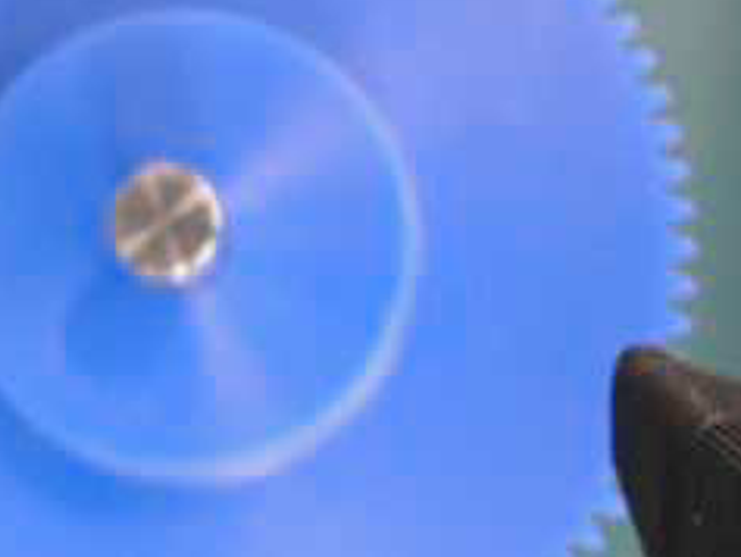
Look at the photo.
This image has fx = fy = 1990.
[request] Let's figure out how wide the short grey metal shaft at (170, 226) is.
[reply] 10 millimeters.
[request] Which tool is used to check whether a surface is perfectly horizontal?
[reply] A spirit level
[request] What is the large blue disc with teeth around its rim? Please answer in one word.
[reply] Gear
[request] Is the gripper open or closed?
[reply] This cannot be determined, because only one dark fingertip is visible at the edge of the photo.
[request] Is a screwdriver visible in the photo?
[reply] No, there is no screwdriver visible in the photo.
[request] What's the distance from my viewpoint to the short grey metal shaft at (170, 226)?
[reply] 202 millimeters.
